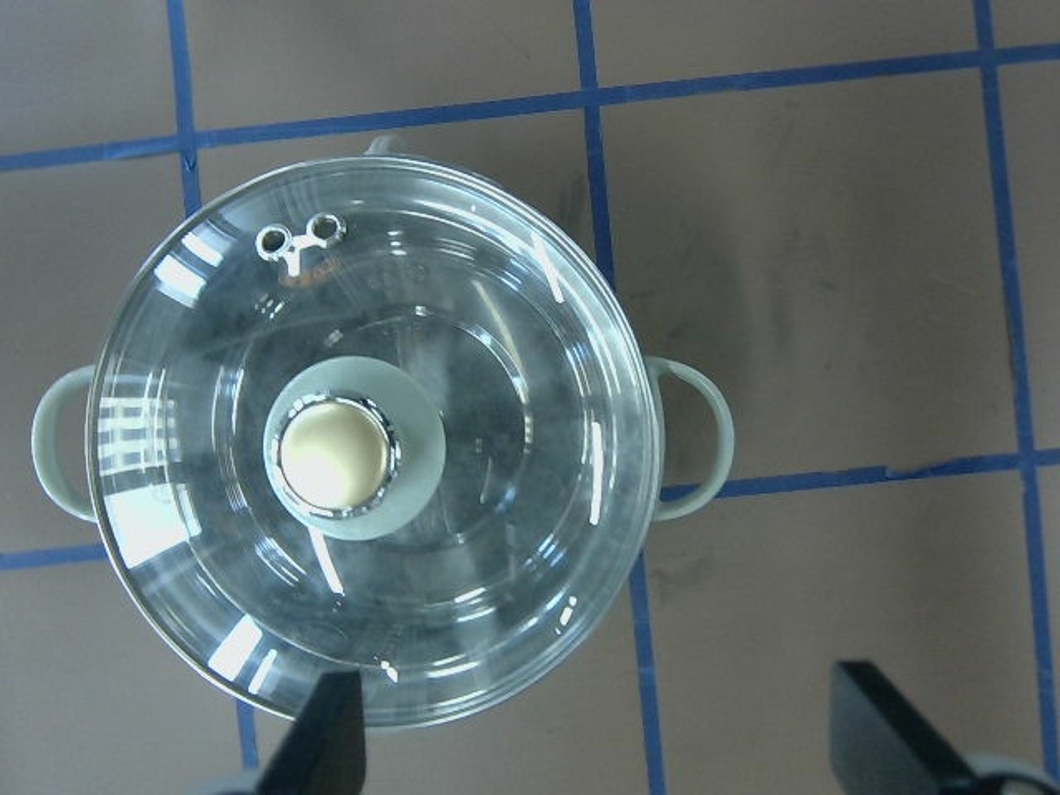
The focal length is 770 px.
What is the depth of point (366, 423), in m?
0.27
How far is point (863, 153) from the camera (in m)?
0.45
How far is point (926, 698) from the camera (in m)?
0.46
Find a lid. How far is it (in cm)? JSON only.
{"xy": [373, 431], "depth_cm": 26.6}
